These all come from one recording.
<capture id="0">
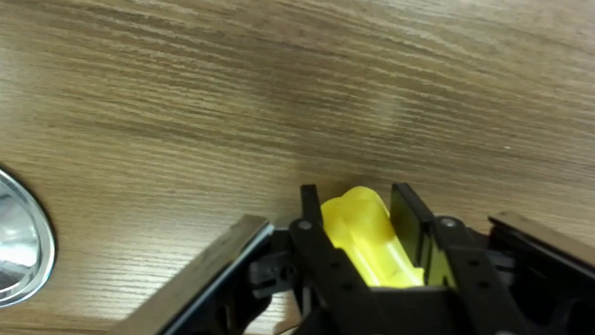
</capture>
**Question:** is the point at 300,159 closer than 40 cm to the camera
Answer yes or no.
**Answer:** yes

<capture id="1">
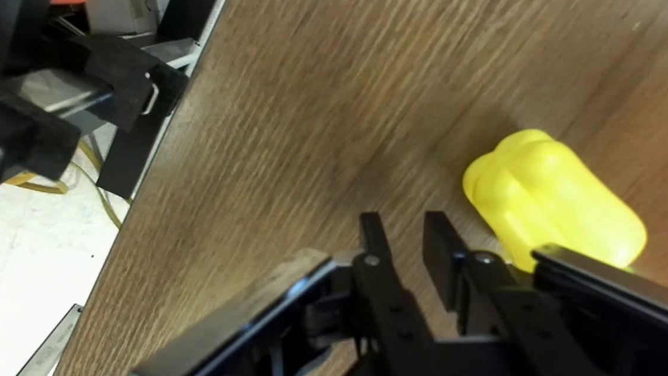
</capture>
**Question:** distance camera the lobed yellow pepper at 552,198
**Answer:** 15.5 cm

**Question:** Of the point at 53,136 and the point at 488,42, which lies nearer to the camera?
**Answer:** the point at 53,136

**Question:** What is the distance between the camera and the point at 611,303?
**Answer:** 10.6 cm

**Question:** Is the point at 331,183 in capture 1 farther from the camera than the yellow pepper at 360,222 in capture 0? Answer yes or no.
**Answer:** yes

